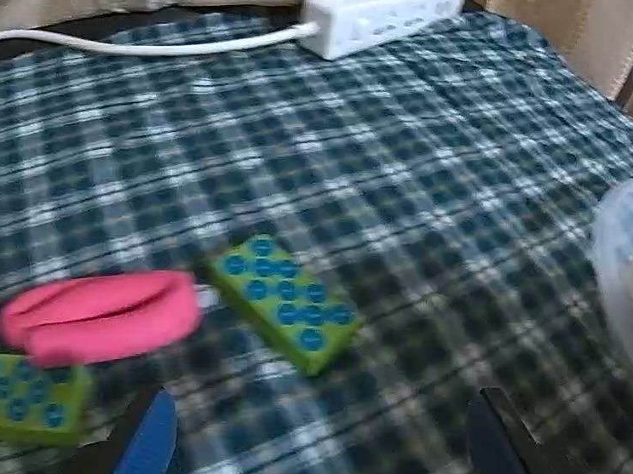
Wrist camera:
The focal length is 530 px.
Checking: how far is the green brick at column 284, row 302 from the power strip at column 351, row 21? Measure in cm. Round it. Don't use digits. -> Twenty-five centimetres.
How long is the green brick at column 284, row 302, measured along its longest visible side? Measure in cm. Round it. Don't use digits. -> Six centimetres.
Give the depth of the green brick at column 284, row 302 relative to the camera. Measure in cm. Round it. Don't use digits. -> Twenty-one centimetres.
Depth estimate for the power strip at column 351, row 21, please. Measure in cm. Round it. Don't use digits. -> Thirty-six centimetres.
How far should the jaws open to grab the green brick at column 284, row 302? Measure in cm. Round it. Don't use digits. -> Three centimetres.
